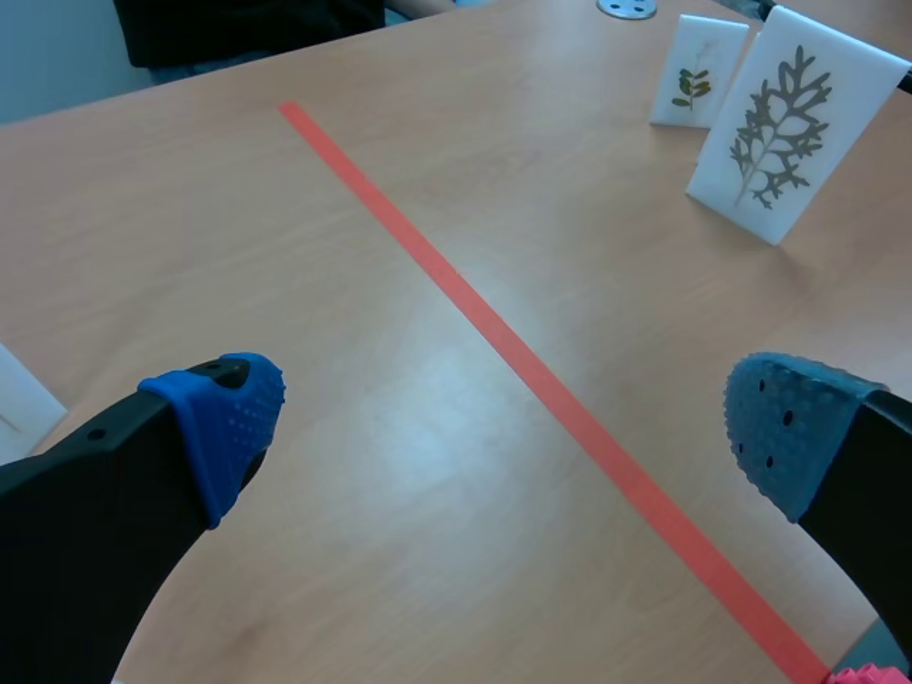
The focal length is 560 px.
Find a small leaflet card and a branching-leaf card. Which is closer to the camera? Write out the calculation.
Small leaflet card: pixel (698, 73), depth ≈ 49.3 cm
Branching-leaf card: pixel (791, 120), depth ≈ 37.4 cm
Depths: 37.4 < 49.3
Closer to the camera: branching-leaf card
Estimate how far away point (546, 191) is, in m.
0.447
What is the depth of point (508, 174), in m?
0.457
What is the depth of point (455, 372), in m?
0.350
